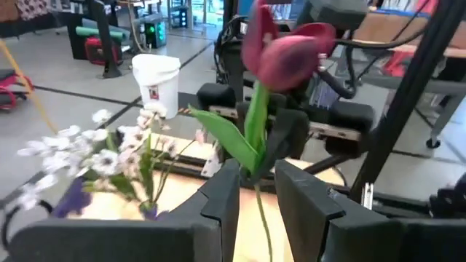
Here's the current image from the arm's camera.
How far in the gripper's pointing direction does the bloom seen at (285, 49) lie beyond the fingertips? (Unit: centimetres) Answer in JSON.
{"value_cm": 9.0}

